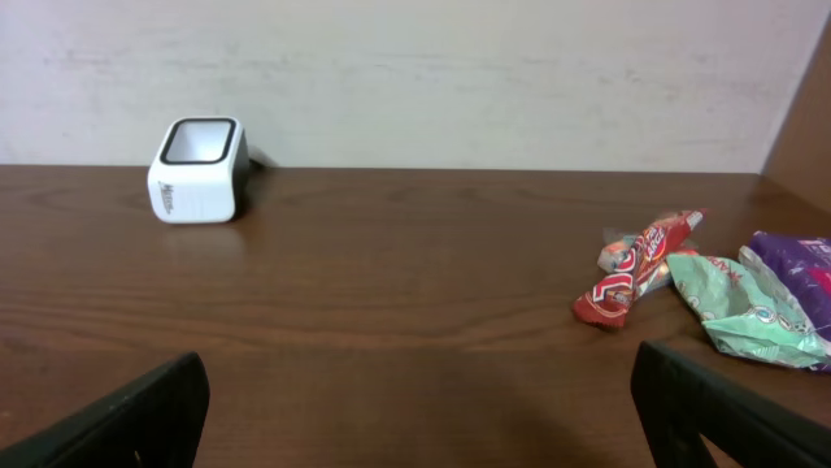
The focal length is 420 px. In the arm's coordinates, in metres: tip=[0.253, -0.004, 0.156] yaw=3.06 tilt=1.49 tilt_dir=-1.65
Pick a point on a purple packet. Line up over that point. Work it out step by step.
Purple packet: at (795, 255)
Where the gripper would land: below the image
Offset right in the image ≈ 0.326 m
Offset up in the image ≈ 0.236 m
Image right, in the arm's axes = (cos(yaw), sin(yaw)) = (cos(3.06), sin(3.06)) = (-0.997, 0.082)
Image up, in the arm's axes = (-sin(yaw), cos(yaw)) = (-0.082, -0.997)
Move = offset right × image right + offset up × image up = 0.326 × (-0.997, 0.082) + 0.236 × (-0.082, -0.997) = (-0.344, -0.209) m
Goal = tip + move = (0.253, -0.004) + (-0.344, -0.209) = (-0.091, -0.213) m
Distance to move = √((-0.344)² + (-0.209)²) = 0.403 m
Lined up to begin with (within 0.02 m)? 0.403 ≥ 0.02, so no
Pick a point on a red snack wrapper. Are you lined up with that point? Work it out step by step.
Red snack wrapper: at (601, 306)
Where the gripper would land: below the image
Offset right in the image ≈ 0.152 m
Offset up in the image ≈ 0.199 m
Image right, in the arm's axes = (cos(yaw), sin(yaw)) = (cos(3.06), sin(3.06)) = (-0.997, 0.082)
Image up, in the arm's axes = (-sin(yaw), cos(yaw)) = (-0.082, -0.997)
Move = offset right × image right + offset up × image up = 0.152 × (-0.997, 0.082) + 0.199 × (-0.082, -0.997) = (-0.168, -0.186) m
Goal = tip + move = (0.253, -0.004) + (-0.168, -0.186) = (0.085, -0.190) m
Distance to move = √((-0.168)² + (-0.186)²) = 0.251 m
Lined up (within 0.02 m)? 0.251 ≥ 0.02, so no
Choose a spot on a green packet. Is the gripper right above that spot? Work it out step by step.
Green packet: at (757, 330)
Where the gripper would land: below the image
Offset right in the image ≈ 0.248 m
Offset up in the image ≈ 0.162 m
Image right, in the arm's axes = (cos(yaw), sin(yaw)) = (cos(3.06), sin(3.06)) = (-0.997, 0.082)
Image up, in the arm's axes = (-sin(yaw), cos(yaw)) = (-0.082, -0.997)
Move = offset right × image right + offset up × image up = 0.248 × (-0.997, 0.082) + 0.162 × (-0.082, -0.997) = (-0.261, -0.141) m
Goal = tip + move = (0.253, -0.004) + (-0.261, -0.141) = (-0.008, -0.145) m
Distance to move = √((-0.261)² + (-0.141)²) = 0.297 m
Lined up (within 0.02 m)? 0.297 ≥ 0.02, so no
